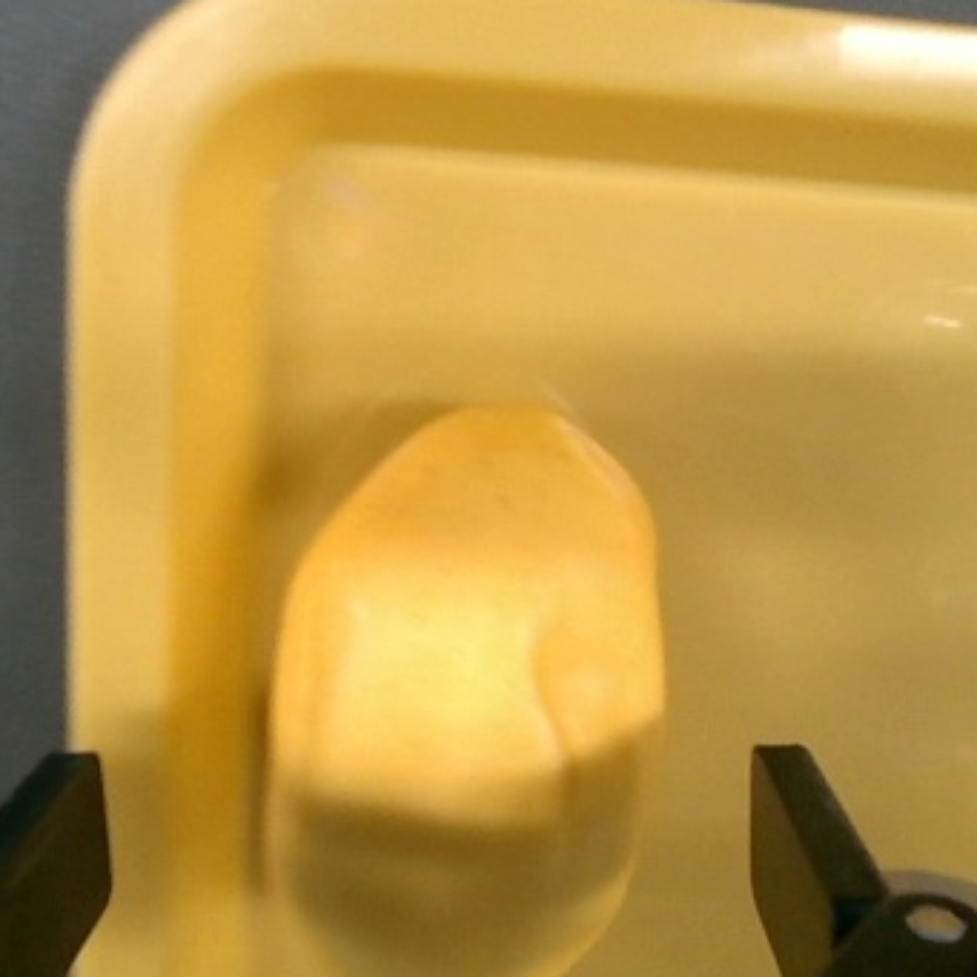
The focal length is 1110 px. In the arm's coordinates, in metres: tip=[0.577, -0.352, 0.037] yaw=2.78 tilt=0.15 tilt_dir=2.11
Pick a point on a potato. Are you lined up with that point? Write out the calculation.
Potato: at (474, 706)
Where the gripper would land: (432, 821)
Error right in the image ≈ 0.006 m
Error up in the image ≈ 0.020 m
Image right, in the arm's axes = (cos(yaw), sin(yaw)) = (cos(2.78), sin(2.78)) = (-0.935, 0.354)
Image up, in the arm's axes = (-sin(yaw), cos(yaw)) = (-0.354, -0.935)
Move = error right × image right + error up × image up = 0.006 × (-0.935, 0.354) + 0.020 × (-0.354, -0.935) = (-0.013, -0.017) m
Goal = tip + move = (0.577, -0.352) + (-0.013, -0.017) = (0.564, -0.369) m
Length of the move = √((-0.013)² + (-0.017)²) = 0.021 m
Lined up (within 0.02 m)? 0.021 ≥ 0.02, so no
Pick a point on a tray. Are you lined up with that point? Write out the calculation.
Tray: at (952, 365)
Where the gripper would land: (432, 821)
Error right in the image ≈ 0.098 m
Error up in the image ≈ 0.060 m
Image right, in the arm's axes = (cos(yaw), sin(yaw)) = (cos(2.78), sin(2.78)) = (-0.935, 0.354)
Image up, in the arm's axes = (-sin(yaw), cos(yaw)) = (-0.354, -0.935)
Move = error right × image right + error up × image up = 0.098 × (-0.935, 0.354) + 0.060 × (-0.354, -0.935) = (-0.113, -0.021) m
Goal = tip + move = (0.577, -0.352) + (-0.113, -0.021) = (0.464, -0.373) m
Length of the move = √((-0.113)² + (-0.021)²) = 0.115 m
Lined up (within 0.02 m)? 0.115 ≥ 0.02, so no
